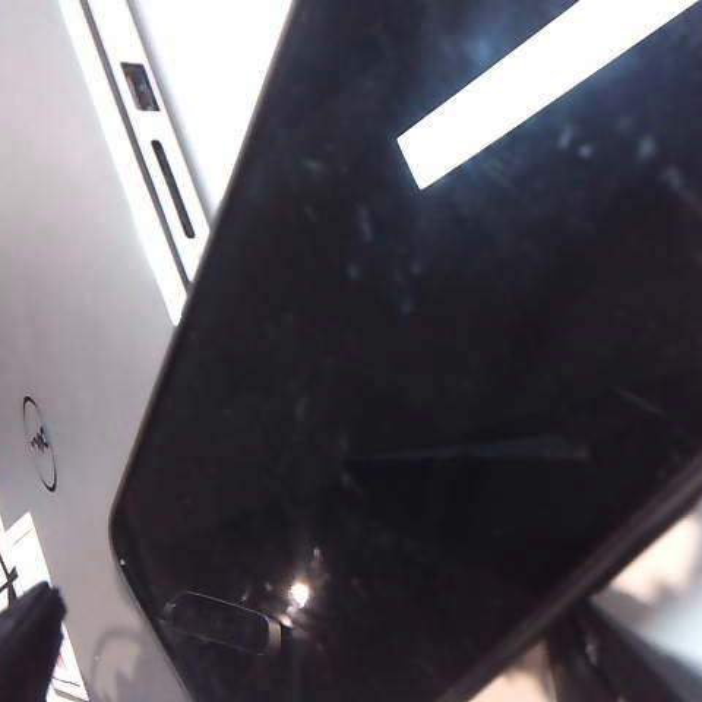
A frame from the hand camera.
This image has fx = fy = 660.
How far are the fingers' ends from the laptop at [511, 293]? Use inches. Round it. 2 in
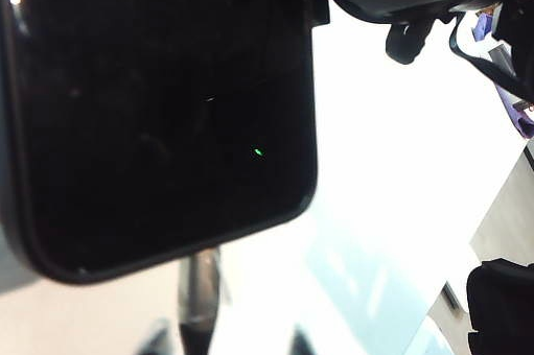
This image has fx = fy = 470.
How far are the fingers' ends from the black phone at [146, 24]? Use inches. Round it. 3 in
